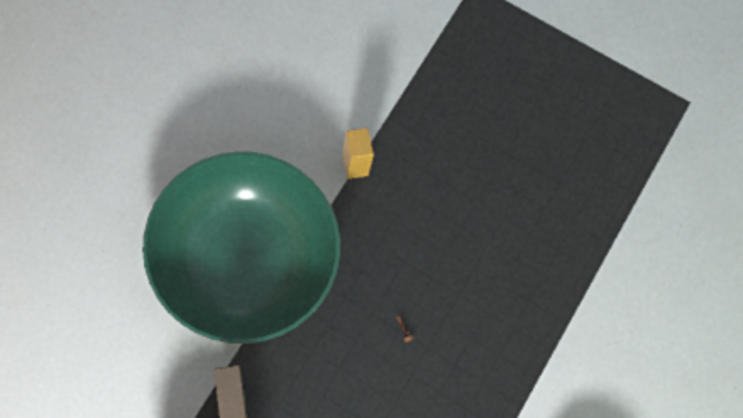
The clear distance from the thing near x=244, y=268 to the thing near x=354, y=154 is 0.033 metres.
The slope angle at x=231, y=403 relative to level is 0°.
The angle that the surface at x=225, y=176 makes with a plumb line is 35°.
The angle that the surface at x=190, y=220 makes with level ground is 39°.
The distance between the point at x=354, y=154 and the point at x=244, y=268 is 0.128 metres.
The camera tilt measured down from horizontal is 73°.
